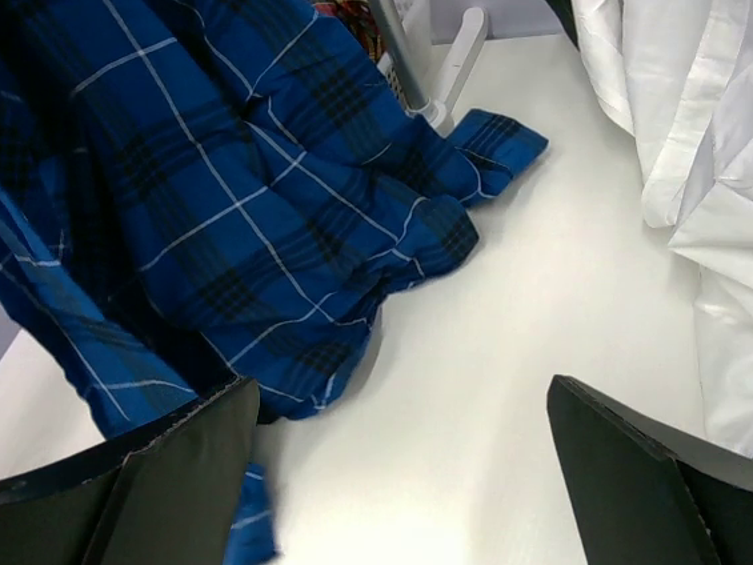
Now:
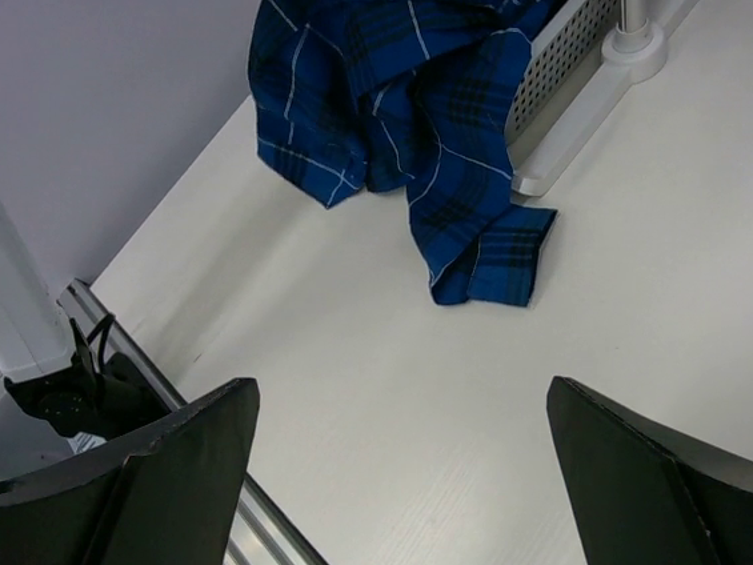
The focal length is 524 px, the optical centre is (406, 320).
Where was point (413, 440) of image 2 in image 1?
[319, 499]
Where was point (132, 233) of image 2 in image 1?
out of view
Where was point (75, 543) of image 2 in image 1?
on the gripper
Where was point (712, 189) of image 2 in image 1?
[513, 218]
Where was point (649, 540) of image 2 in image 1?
on the gripper
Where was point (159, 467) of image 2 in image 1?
on the gripper
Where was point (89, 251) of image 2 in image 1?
out of view
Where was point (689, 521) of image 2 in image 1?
on the gripper
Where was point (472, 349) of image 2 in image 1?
[353, 400]
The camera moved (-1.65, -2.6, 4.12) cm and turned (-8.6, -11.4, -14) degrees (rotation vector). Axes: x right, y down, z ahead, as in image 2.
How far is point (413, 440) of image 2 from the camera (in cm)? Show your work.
Same point in image 1: (319, 499)
Lens distortion: small
With the camera's turn undone = (319, 499) rotated by (8.6, 11.4, 14) degrees = (395, 401)
Shift in y = 401 − 440 = -39 px
Pixels from centre = 401 − 320 = 81 px
Depth = (focal length × move down − pixels from centre × move ahead) ÷ shift = (524 × (-2.6) − 81 × 4.12) ÷ (-39) = (-1362.4 − 333.72) ÷ (-39) = -1696.12 ÷ (-39) = 43.5 cm
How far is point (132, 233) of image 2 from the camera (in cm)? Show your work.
Same point in image 1: out of view, so can't triangulate
Depth ≈ 80.0 cm
